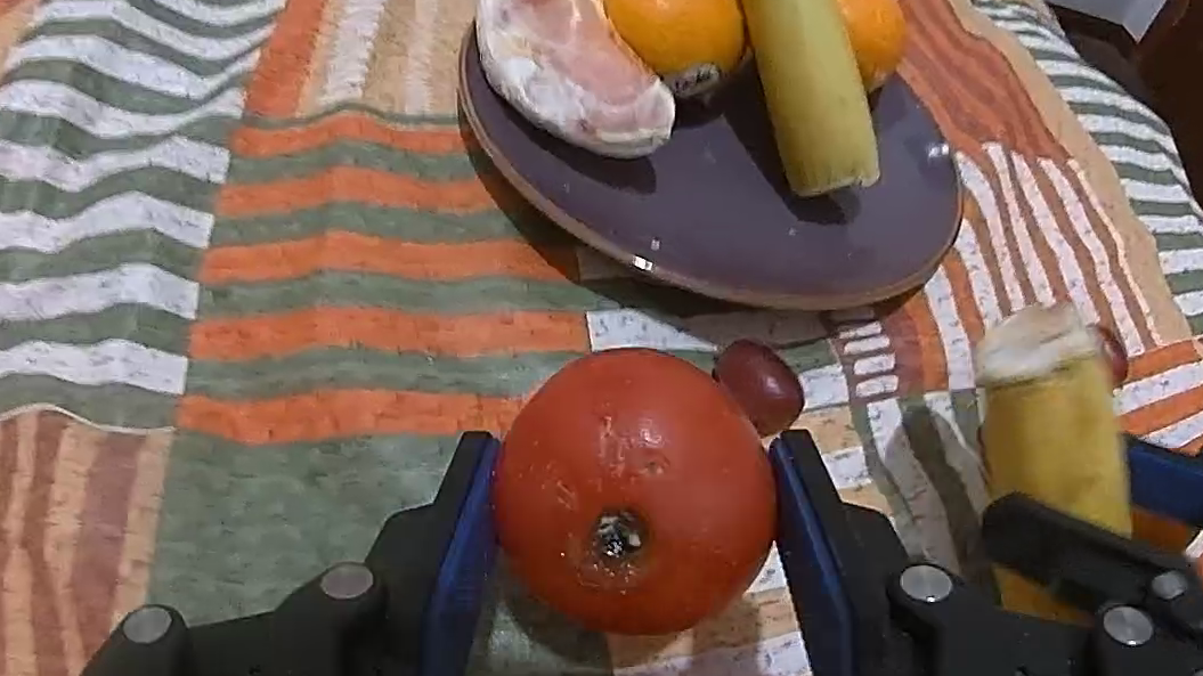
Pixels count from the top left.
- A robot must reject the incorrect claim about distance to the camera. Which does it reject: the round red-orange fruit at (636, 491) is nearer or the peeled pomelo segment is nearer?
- The peeled pomelo segment is nearer.
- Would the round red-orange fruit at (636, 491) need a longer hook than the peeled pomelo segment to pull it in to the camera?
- No.
